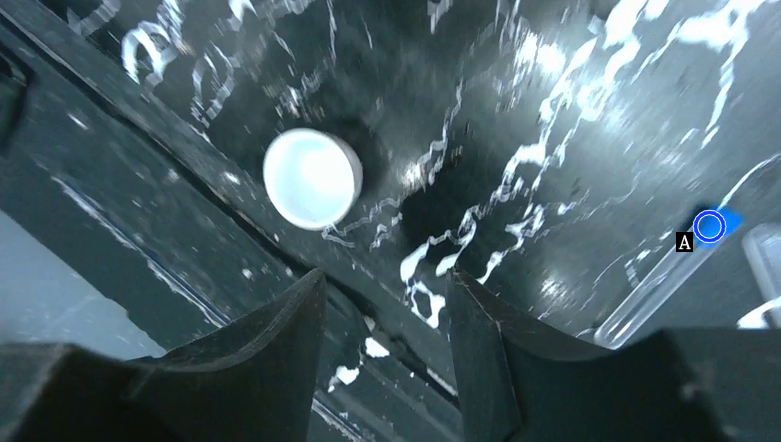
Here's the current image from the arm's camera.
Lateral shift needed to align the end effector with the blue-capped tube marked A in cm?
Right: 15.1 cm.
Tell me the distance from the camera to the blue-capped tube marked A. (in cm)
Approx. 17.7 cm.
